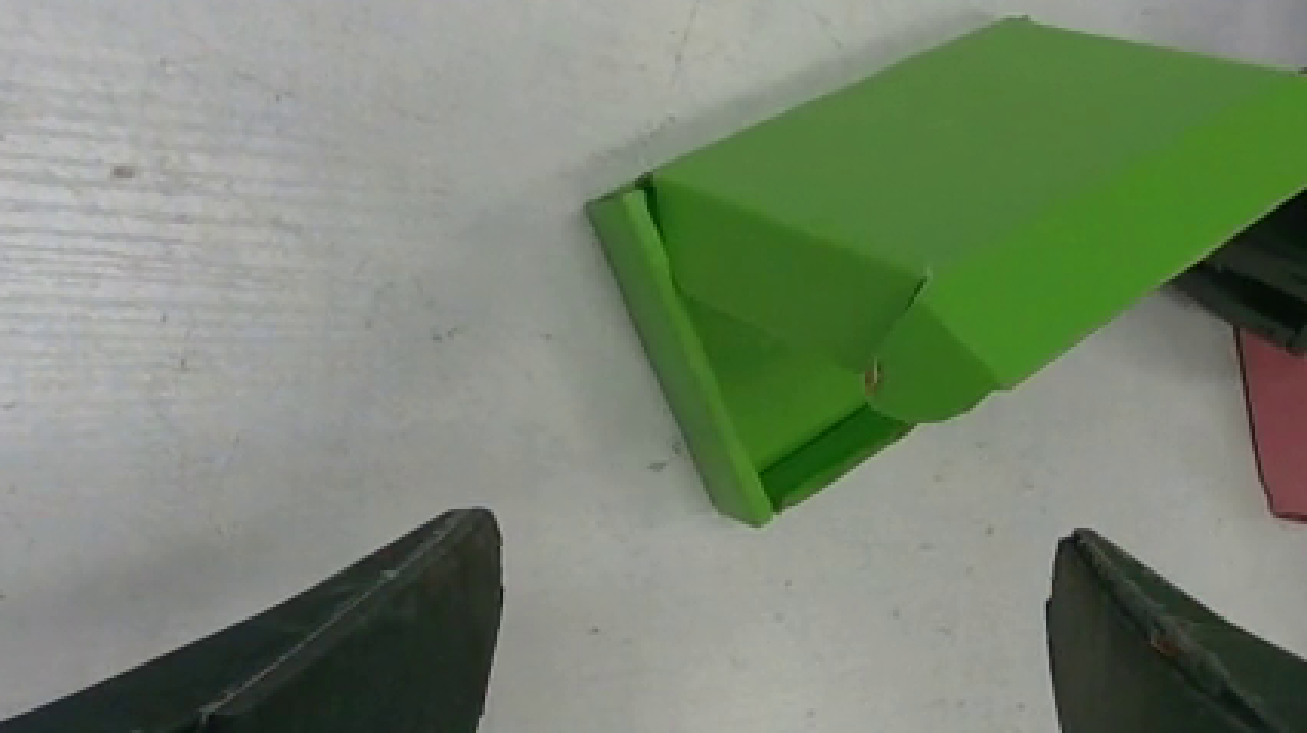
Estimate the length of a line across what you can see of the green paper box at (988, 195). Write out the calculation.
Physical size ~ 14.3 cm
Endpoints: (658, 373), (1236, 62)
Apparent size = sqrt((1236 - 658)**2 + (373 - 62)**2) = 656 px
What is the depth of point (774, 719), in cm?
30.4
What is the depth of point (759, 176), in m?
0.248
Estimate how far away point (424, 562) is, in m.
0.124
